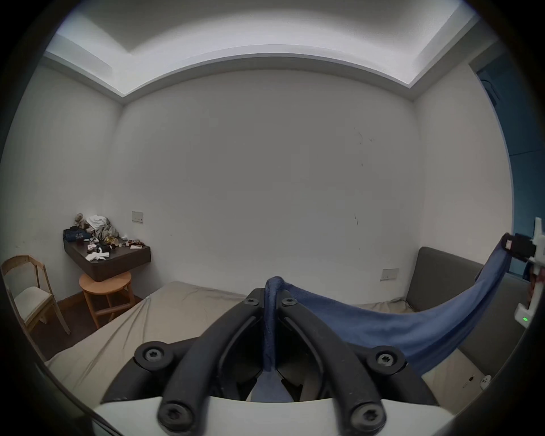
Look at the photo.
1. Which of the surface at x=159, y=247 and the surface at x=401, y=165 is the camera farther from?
the surface at x=159, y=247
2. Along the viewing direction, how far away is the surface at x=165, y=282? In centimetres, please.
115.6 cm
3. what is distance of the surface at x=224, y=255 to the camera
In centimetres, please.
108.9 cm
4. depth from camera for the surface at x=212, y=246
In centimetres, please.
109.2 cm
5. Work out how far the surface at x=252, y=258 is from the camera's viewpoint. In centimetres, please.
107.4 cm
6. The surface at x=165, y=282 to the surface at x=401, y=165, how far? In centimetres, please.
217.5 cm
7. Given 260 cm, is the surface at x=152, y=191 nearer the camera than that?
yes
